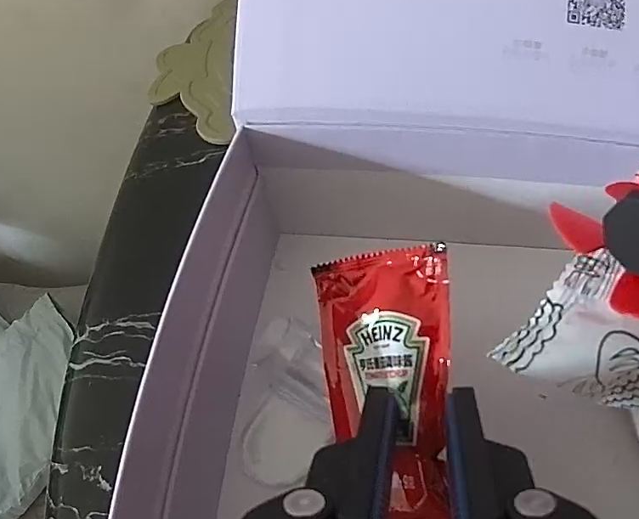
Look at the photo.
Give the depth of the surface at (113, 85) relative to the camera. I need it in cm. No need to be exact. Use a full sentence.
The z-distance from the camera to the surface at (113, 85) is 41 cm.

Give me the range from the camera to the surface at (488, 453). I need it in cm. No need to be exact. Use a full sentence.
Looking through the camera, the surface at (488, 453) is about 9 cm away.

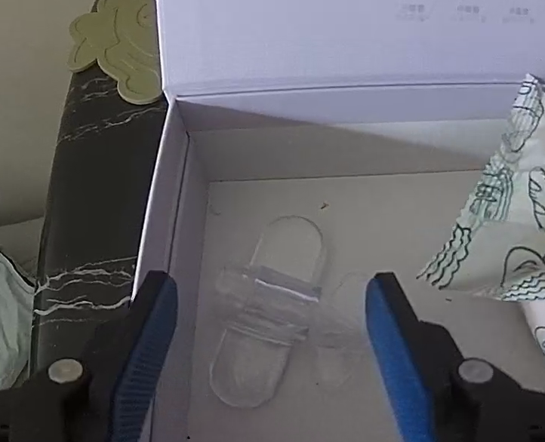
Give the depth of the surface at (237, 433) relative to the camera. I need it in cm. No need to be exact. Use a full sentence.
The z-distance from the camera to the surface at (237, 433) is 16 cm.

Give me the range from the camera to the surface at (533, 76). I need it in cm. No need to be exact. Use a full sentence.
Looking through the camera, the surface at (533, 76) is about 15 cm away.

